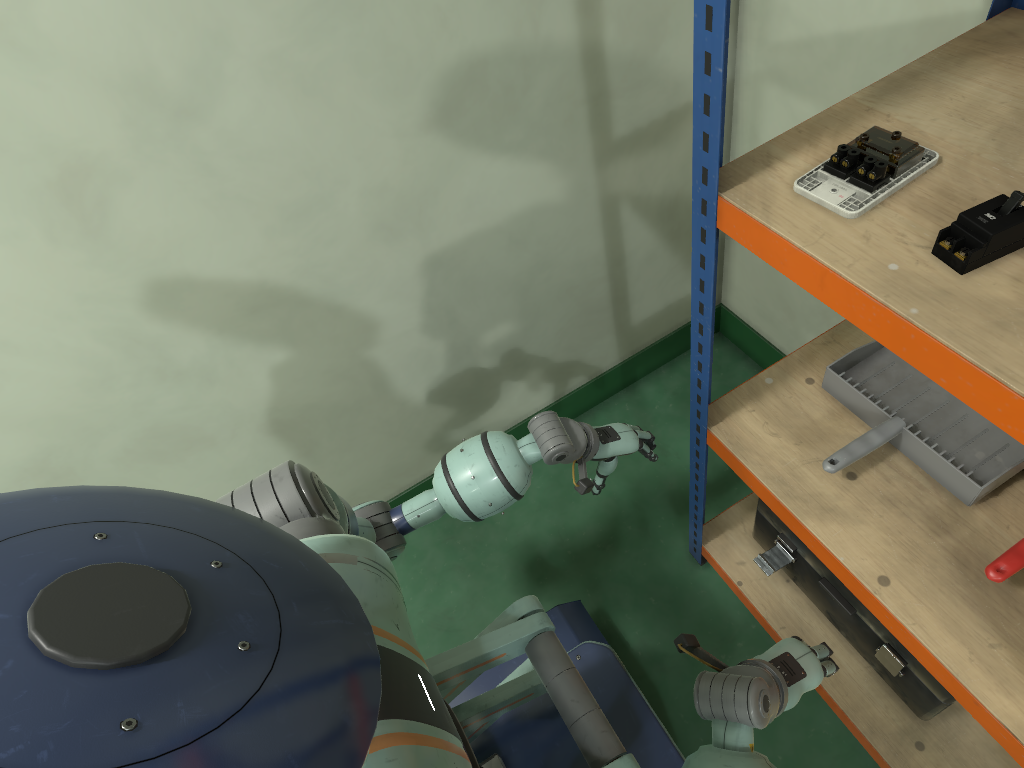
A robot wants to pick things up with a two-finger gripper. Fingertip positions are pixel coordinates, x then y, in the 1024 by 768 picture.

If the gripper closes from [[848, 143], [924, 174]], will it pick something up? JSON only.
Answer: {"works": true}

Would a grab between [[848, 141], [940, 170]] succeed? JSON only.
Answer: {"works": true}

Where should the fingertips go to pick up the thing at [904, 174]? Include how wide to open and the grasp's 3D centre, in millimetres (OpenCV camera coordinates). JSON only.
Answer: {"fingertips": [[833, 149], [899, 195]], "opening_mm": 89, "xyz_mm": [333, -200, 617]}

